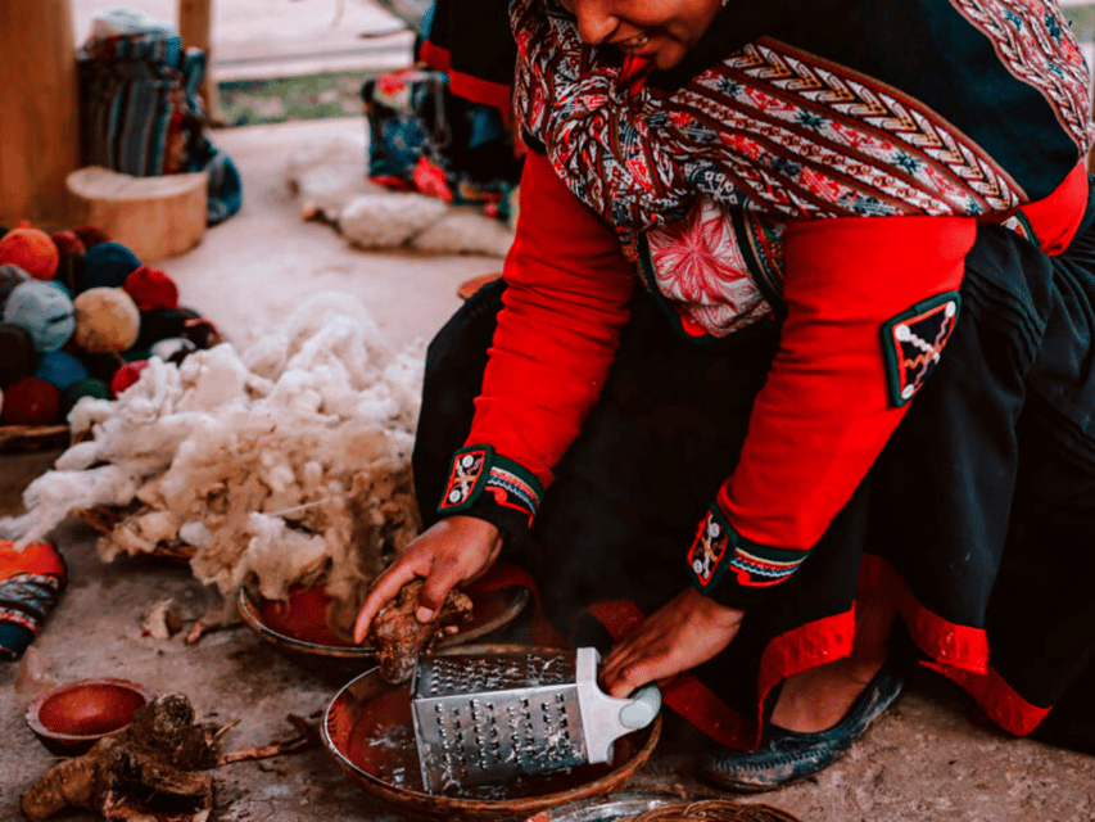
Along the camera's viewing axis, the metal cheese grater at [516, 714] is 147 centimetres out.
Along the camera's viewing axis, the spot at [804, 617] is 149 centimetres out.
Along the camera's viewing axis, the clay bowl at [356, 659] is 164 centimetres out.
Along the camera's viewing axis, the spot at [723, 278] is 149 centimetres out.
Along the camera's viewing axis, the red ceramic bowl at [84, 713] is 165 centimetres out.
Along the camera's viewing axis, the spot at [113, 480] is 196 centimetres out.
